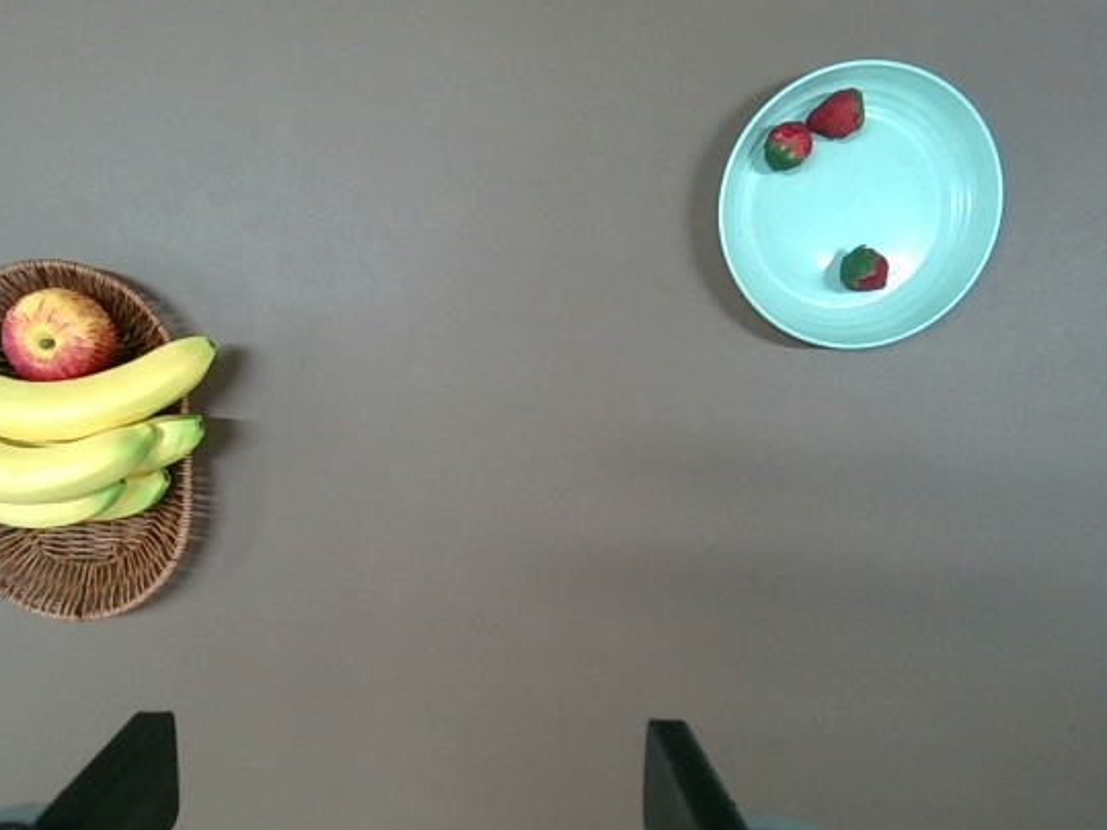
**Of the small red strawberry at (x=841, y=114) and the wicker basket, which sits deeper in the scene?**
wicker basket

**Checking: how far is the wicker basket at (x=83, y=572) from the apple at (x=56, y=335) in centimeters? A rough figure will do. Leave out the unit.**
20

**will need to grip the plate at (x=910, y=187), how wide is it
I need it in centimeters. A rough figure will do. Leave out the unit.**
20

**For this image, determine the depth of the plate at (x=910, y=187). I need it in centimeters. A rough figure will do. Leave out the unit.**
58

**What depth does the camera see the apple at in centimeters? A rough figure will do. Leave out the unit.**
55

